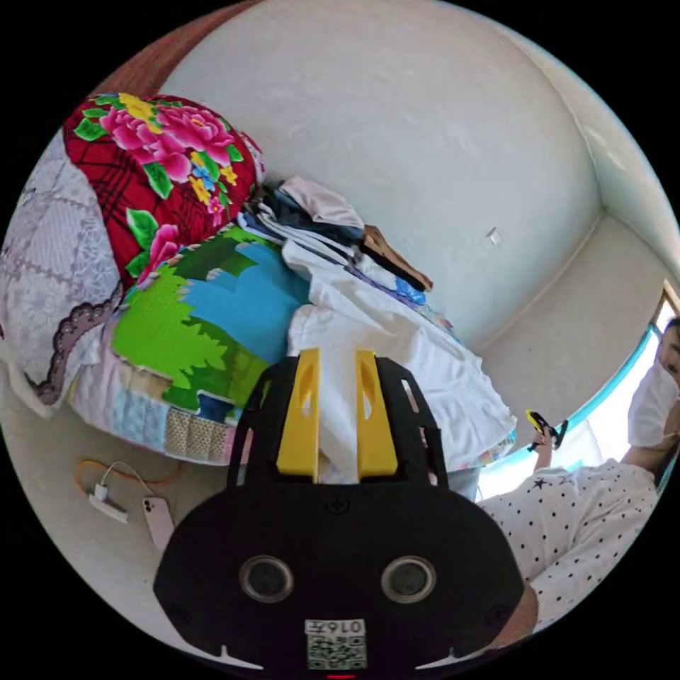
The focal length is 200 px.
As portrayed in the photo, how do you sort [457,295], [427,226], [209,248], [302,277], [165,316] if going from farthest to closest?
[457,295] → [427,226] → [302,277] → [209,248] → [165,316]

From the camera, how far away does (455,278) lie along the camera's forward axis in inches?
56.04

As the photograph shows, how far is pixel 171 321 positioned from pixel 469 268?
1.821 m

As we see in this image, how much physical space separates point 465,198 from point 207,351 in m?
1.583

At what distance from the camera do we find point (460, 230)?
1128 millimetres

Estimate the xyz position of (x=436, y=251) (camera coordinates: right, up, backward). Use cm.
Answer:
(67.7, 68.6, -124.3)

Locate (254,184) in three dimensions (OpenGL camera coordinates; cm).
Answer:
(-35.8, 66.2, -60.7)

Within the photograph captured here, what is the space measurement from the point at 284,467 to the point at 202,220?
1.727 ft

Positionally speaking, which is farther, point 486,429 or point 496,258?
point 496,258

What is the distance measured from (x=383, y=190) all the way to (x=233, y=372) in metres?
1.208

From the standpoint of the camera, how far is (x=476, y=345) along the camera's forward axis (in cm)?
211.0

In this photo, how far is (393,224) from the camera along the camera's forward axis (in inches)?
42.71

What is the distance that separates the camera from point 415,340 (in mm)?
562

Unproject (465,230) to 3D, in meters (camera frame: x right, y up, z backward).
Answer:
(0.880, 0.832, -1.128)

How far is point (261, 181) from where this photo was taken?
0.663 m

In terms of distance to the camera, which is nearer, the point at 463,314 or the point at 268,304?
the point at 268,304

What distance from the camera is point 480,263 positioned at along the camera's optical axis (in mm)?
1333

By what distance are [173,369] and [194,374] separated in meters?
0.031

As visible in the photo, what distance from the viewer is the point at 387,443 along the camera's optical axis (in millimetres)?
68

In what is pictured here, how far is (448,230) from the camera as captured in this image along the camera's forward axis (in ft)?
3.702

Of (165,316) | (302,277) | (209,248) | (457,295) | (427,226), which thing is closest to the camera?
(165,316)

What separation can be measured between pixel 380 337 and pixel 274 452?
0.522m

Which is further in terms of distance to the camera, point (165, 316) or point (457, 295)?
point (457, 295)
